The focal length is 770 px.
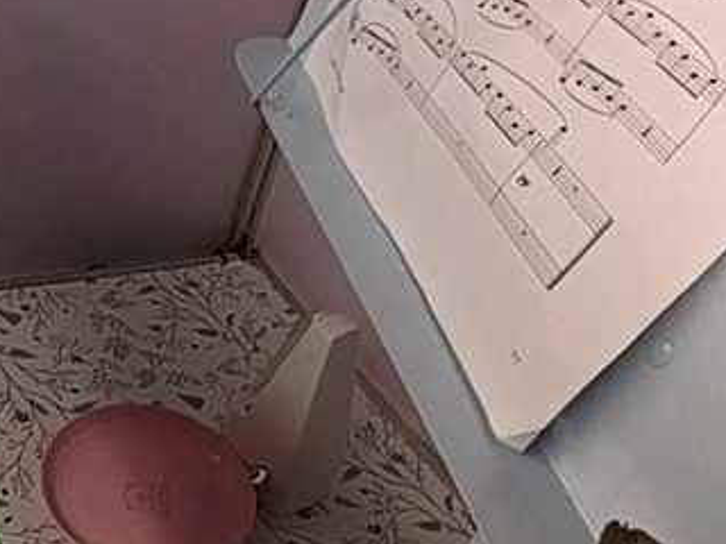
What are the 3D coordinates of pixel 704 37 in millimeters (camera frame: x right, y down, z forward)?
(90, -58, 181)

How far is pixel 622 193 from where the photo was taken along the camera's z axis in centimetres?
19.5

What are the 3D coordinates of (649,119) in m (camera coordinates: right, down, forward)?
(0.076, -0.038, 0.191)

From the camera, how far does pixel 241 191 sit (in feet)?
3.521

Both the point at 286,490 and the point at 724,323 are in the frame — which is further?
the point at 286,490

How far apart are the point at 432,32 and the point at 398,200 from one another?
60mm

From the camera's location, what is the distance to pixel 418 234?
0.833ft

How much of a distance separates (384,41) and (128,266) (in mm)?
755

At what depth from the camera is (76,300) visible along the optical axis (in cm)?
86.0

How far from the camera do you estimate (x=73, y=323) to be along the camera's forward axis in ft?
2.721

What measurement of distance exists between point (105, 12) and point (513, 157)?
68.9cm

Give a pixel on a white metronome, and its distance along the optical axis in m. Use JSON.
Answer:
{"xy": [302, 406], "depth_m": 0.675}

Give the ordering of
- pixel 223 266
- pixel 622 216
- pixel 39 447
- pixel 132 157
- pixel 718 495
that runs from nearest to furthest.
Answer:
pixel 718 495 < pixel 622 216 < pixel 39 447 < pixel 132 157 < pixel 223 266

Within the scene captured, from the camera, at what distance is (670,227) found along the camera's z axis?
183mm

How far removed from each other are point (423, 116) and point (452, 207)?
3.7 cm

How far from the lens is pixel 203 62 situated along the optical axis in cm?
90.2

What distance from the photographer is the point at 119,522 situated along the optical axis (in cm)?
64.1

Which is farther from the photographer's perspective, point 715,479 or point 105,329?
point 105,329
